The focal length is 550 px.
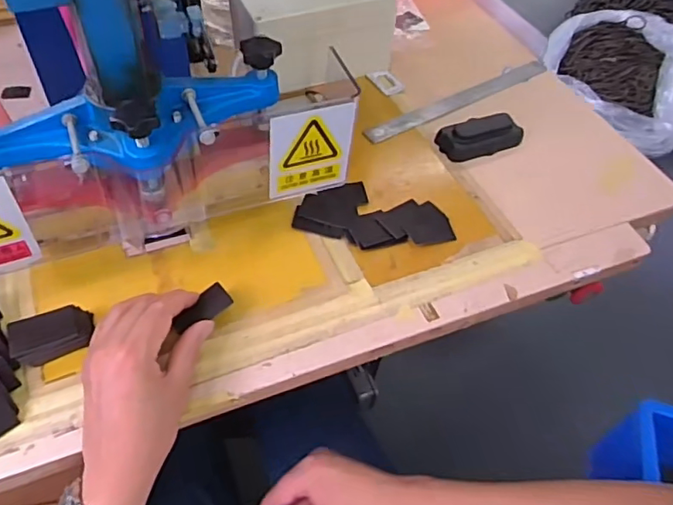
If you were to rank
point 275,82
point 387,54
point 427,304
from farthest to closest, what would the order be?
point 387,54 > point 427,304 > point 275,82

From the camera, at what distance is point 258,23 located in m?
0.528

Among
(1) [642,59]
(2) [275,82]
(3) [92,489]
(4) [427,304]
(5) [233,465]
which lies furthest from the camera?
(1) [642,59]

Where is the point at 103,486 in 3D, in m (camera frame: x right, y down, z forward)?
(-0.171, 0.171, 0.403)

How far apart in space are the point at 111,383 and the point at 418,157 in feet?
1.459

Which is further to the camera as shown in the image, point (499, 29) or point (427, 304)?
point (499, 29)

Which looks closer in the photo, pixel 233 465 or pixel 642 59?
pixel 233 465

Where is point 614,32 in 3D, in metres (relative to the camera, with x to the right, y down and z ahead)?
(1.030, -0.819, 2.072)

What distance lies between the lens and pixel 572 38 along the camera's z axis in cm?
209.5

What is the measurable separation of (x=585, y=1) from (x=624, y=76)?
56.5cm

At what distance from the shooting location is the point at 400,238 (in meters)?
0.592

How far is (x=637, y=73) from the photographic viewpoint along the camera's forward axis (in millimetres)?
1983

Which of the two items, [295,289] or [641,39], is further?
[641,39]

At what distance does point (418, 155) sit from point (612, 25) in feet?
5.983

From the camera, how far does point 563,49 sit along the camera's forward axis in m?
2.095

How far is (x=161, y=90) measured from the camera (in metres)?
0.450

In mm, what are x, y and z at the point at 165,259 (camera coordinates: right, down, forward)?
(-174, 7, 552)

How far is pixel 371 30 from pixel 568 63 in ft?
6.148

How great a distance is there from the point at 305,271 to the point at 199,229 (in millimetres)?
124

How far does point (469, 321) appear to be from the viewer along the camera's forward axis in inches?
22.09

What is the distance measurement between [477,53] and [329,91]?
14.78 inches

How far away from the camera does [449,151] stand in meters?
0.685

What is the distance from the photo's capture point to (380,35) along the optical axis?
23.51 inches
